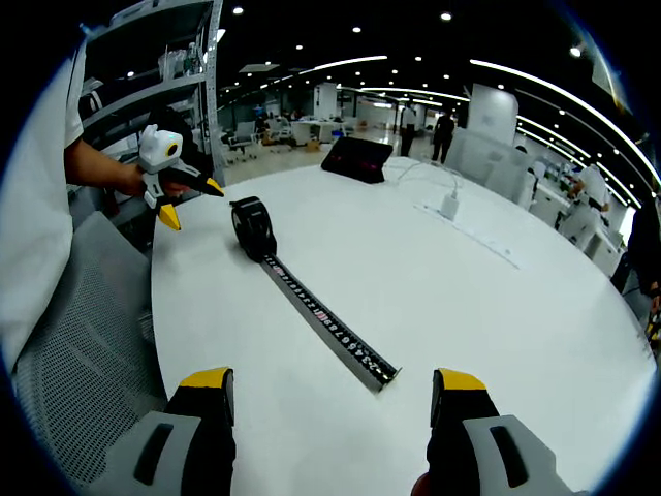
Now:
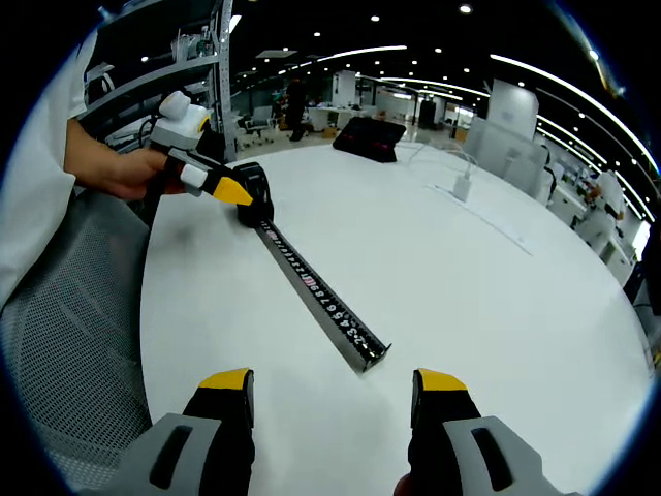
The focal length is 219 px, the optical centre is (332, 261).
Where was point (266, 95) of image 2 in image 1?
[249, 110]
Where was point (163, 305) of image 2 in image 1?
[180, 345]
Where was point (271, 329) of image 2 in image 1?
[292, 363]
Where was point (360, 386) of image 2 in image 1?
[377, 406]
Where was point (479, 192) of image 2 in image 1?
[467, 209]
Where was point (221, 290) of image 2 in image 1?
[238, 329]
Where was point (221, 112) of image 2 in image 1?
[208, 131]
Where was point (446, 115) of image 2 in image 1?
[427, 121]
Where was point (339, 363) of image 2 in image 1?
[357, 387]
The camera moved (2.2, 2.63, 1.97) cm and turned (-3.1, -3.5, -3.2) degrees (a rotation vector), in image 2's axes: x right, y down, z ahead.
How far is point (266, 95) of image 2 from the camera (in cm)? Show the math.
Match in image 1: (249, 110)
Lens distortion: too large to triangulate
Depth by eye ≈ 422.8 cm
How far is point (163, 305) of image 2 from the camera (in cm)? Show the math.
Match in image 1: (180, 345)
Lens distortion: too large to triangulate
Depth by eye ≈ 18.6 cm
